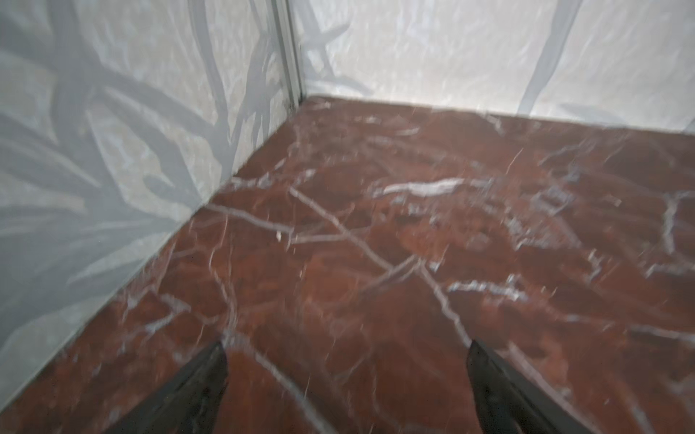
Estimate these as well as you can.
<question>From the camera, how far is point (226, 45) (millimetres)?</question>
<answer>Somewhere near 322 mm.</answer>
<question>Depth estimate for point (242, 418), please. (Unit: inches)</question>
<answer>I'd estimate 5.5 in.</answer>
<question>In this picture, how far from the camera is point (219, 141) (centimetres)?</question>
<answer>Approximately 34.4 cm.</answer>
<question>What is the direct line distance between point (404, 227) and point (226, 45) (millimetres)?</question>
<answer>Just about 322 mm.</answer>
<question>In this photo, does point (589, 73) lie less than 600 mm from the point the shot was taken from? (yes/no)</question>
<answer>yes</answer>
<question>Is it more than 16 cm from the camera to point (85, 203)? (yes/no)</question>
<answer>yes</answer>
